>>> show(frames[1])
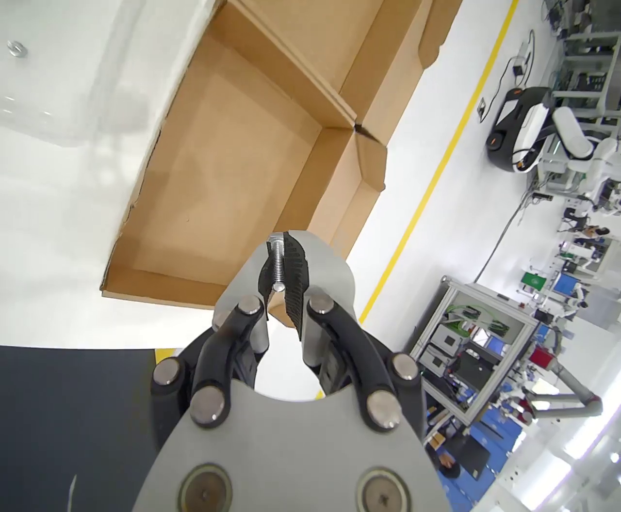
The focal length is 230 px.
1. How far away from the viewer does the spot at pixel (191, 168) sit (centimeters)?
29.5cm
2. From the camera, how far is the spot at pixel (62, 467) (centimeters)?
35.1cm
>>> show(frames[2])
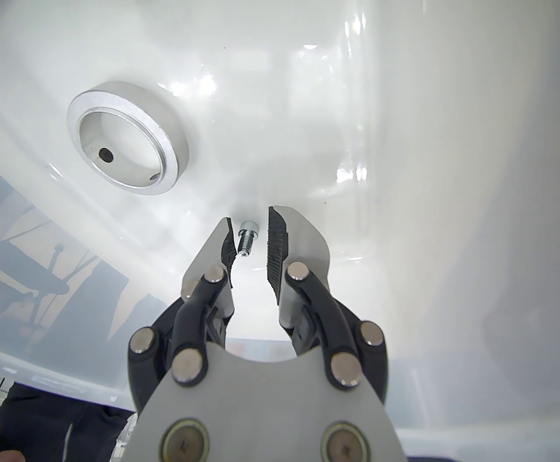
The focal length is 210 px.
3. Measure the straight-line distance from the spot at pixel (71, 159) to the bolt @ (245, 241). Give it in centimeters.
10.9cm
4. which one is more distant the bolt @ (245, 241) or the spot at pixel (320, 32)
The bolt @ (245, 241)
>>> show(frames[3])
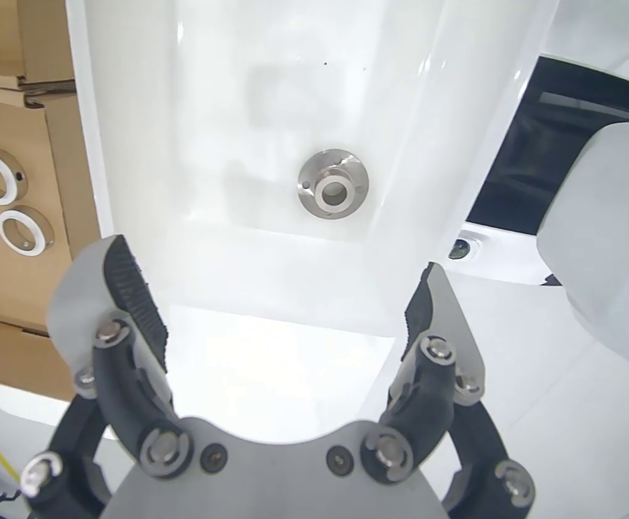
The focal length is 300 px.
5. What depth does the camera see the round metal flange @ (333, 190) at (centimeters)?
22.6cm
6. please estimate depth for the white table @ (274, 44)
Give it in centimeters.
19.1cm
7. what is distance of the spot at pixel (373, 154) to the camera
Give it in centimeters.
23.4cm
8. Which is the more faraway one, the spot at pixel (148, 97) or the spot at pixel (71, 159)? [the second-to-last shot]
The spot at pixel (71, 159)
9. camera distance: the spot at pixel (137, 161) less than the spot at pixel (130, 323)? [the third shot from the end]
Yes
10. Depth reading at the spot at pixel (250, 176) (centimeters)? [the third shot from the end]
34.0cm
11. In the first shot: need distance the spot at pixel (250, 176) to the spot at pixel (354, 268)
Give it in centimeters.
144.9cm
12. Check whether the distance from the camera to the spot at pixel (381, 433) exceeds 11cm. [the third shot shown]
No
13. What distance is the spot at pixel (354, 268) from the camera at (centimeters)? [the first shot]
168.3cm
